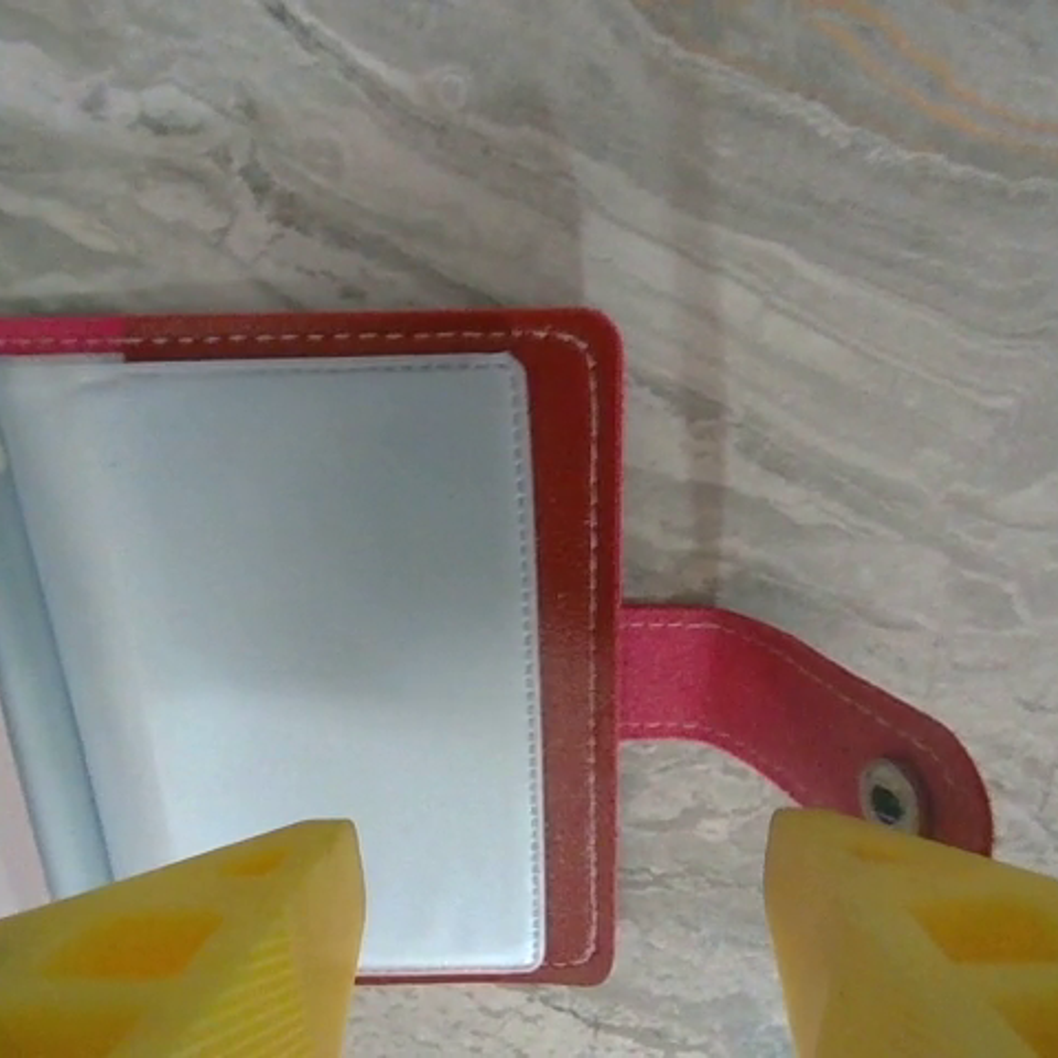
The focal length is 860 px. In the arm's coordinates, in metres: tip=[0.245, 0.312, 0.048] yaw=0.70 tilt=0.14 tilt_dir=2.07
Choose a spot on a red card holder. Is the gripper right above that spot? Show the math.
Red card holder: at (629, 671)
Going straight down, the gripper lands at: (557, 724)
Offset right in the image: about 0.011 m
Offset up in the image: about 0.007 m
Image right, in the arm's axes = (cos(yaw), sin(yaw)) = (cos(0.70), sin(0.70)) = (0.765, 0.644)
Image up, in the arm's axes = (-sin(yaw), cos(yaw)) = (-0.644, 0.765)
Move = offset right * image right + offset up * image up = 0.011 * (0.765, 0.644) + 0.007 * (-0.644, 0.765) = (0.004, 0.012) m
New position = tip + move = (0.245, 0.312) + (0.004, 0.012) = (0.249, 0.324) m
Distance to move = sqrt(0.004^2 + 0.012^2) = 0.013 m
Lined up (within 0.02 m)? 0.013 < 0.02, so yes
